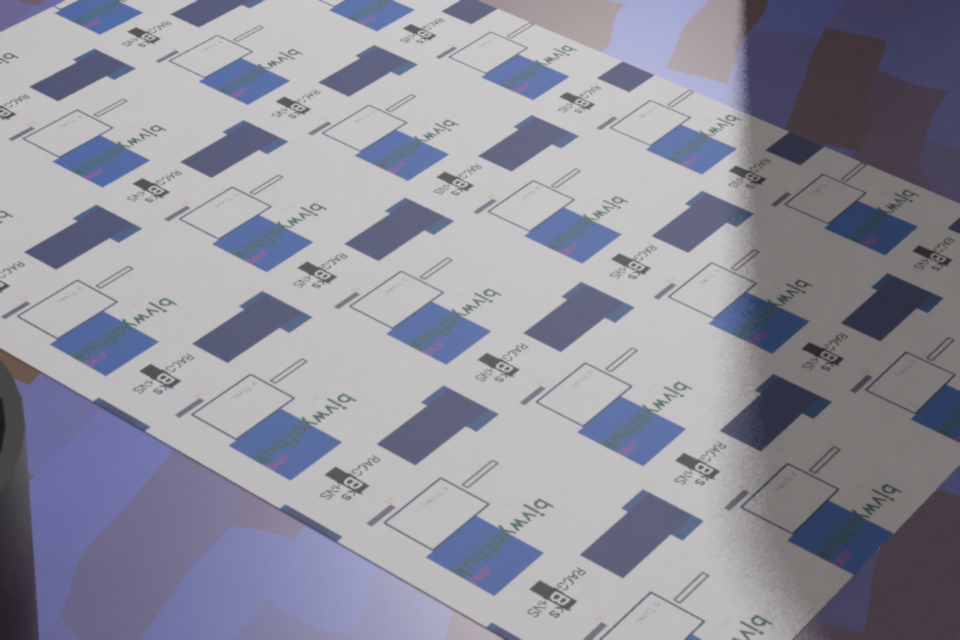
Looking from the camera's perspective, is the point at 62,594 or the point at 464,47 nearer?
the point at 62,594

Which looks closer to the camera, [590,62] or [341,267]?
[341,267]

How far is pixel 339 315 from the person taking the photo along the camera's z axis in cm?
55.7

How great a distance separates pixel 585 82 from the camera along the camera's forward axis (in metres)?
0.653

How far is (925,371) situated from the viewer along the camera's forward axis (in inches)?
21.80

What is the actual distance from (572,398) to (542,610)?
7.2 cm

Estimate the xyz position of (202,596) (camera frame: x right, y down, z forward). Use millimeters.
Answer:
(-57, 57, 476)

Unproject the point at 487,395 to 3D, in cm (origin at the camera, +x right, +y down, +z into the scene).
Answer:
(0.2, 1.7, 53.5)

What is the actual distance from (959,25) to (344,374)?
10.02 inches

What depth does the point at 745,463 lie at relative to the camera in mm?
522

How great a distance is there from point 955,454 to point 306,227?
171 millimetres

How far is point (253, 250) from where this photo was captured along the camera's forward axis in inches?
22.68

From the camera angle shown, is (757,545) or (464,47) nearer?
(757,545)

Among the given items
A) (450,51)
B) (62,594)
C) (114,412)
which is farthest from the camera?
(450,51)

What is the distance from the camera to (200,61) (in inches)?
25.52

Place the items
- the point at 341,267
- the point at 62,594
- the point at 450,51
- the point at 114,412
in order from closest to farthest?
the point at 62,594, the point at 114,412, the point at 341,267, the point at 450,51

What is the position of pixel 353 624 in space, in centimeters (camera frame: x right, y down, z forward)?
(-2.6, 6.2, 47.2)

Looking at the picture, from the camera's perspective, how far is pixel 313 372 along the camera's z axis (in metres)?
0.538

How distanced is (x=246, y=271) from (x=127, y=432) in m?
0.067

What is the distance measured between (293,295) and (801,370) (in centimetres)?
12.3

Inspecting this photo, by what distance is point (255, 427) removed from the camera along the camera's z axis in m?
0.521

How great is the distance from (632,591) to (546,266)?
11.8 centimetres

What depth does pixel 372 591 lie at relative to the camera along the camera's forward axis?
0.481 meters
